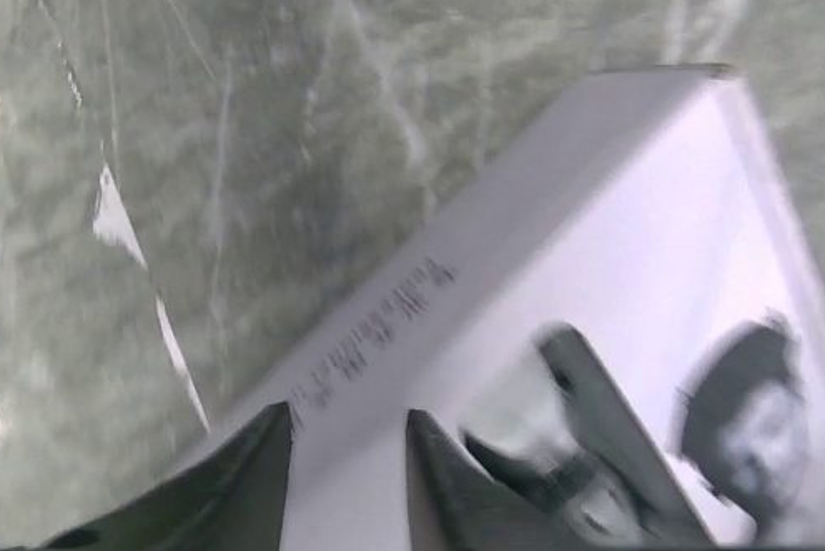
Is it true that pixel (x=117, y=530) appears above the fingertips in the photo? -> no
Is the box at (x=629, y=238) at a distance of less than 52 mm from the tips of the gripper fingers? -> no
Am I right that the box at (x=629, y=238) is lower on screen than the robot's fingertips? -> no
